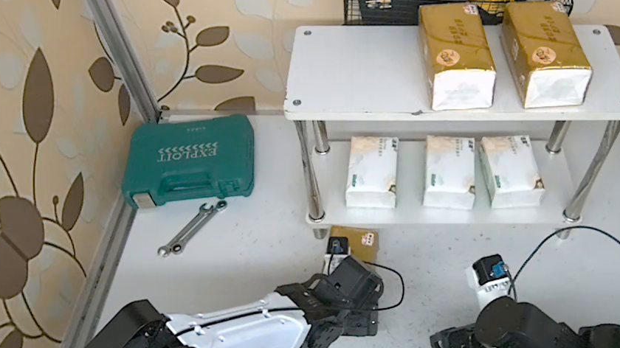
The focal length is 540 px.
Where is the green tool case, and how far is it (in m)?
(210, 158), 1.088 m
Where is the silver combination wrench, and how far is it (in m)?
(174, 247), 1.011 m
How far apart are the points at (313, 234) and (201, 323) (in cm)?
50.7
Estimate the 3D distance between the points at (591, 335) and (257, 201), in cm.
71.9
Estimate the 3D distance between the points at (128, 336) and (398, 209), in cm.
58.3
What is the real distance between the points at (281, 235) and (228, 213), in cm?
12.2
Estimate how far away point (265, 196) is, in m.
1.09
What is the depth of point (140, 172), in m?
1.07
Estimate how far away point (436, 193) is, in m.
0.95
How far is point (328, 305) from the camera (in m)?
0.70
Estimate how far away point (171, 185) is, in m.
1.08
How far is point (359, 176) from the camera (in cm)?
96.6
